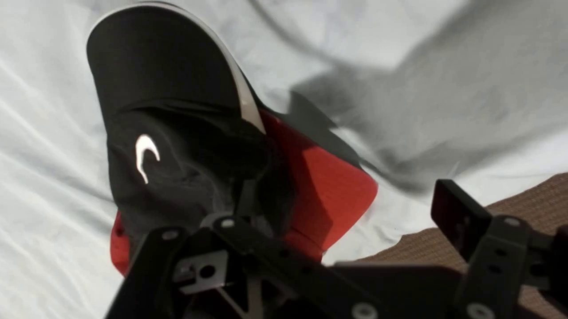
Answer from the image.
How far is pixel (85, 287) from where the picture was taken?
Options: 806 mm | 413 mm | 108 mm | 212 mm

413 mm

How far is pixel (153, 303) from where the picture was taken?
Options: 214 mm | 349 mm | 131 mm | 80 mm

80 mm

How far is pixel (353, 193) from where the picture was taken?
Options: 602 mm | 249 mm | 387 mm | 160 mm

249 mm

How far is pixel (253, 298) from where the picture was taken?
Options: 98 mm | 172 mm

98 mm

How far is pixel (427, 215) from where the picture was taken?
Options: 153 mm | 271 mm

271 mm

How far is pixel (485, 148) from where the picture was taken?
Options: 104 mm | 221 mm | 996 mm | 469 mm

221 mm

